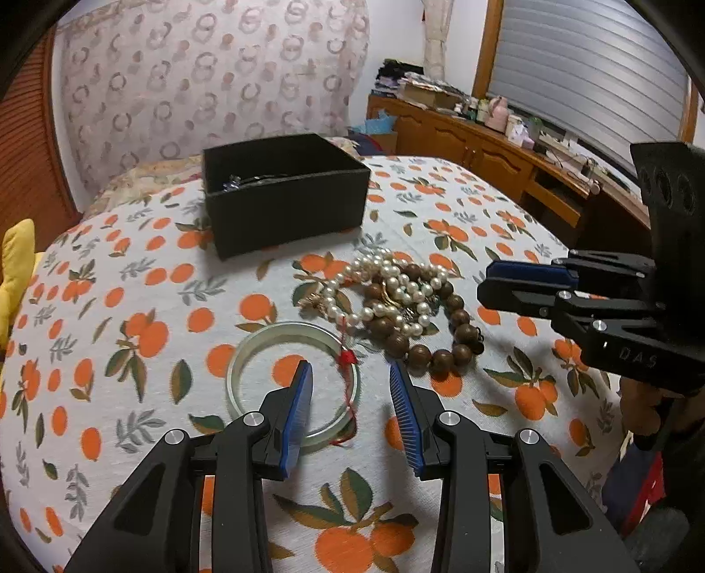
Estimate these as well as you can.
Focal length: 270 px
Straight-line distance, the wooden sideboard at 485,150 to the black box at 287,194 (inches)? No need to be exact. Format: JSON
Answer: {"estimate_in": 57}
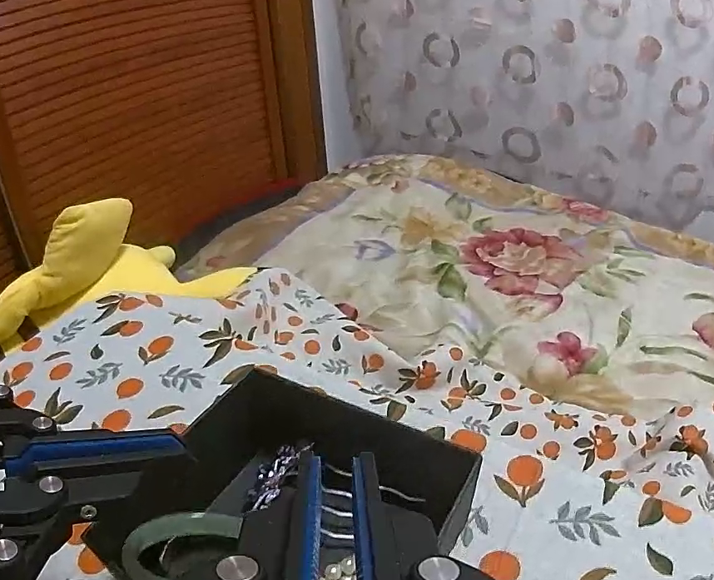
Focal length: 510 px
Straight-line distance, the spot at pixel 165,451 to the box at 339,415 (inches)? No need to be exact. Format: JSON
Answer: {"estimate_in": 4}
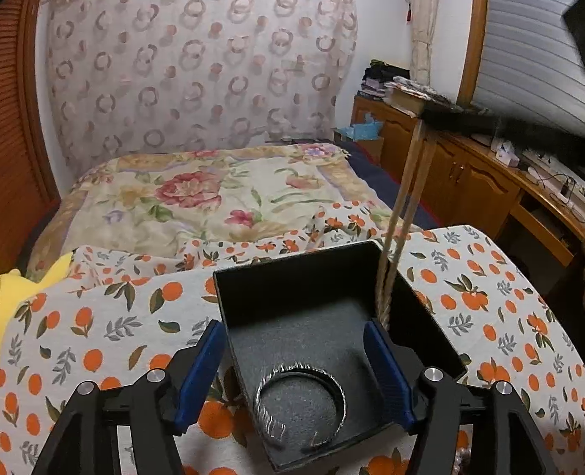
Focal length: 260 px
Straight-line distance, the spot at pixel 245,108 to the black open box at 416,308 (inches)? No need to be exact. Format: JSON
Answer: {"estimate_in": 76}
